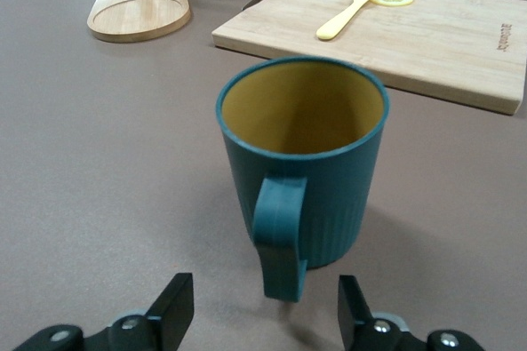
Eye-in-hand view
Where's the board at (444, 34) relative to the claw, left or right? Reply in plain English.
From what I can see, right.
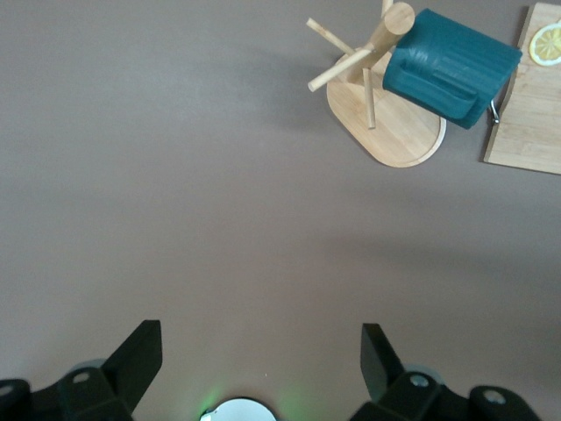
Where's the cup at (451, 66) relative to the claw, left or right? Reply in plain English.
From what I can see, right.
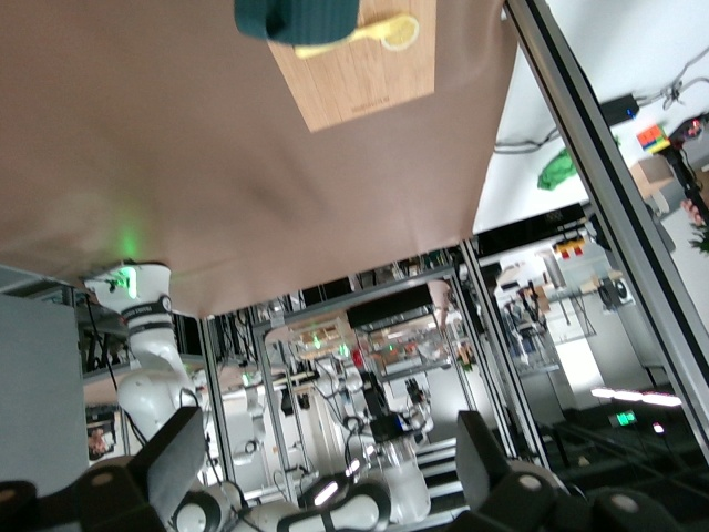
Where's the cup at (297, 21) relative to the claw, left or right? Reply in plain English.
From what I can see, left.
